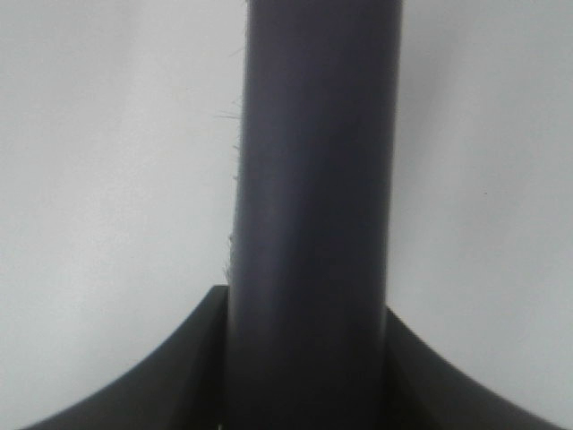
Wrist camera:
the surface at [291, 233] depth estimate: 3in
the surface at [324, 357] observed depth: 3in
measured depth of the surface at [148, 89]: 10in
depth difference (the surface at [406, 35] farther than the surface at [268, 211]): 7in
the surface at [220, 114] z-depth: 11in
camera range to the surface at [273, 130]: 3in
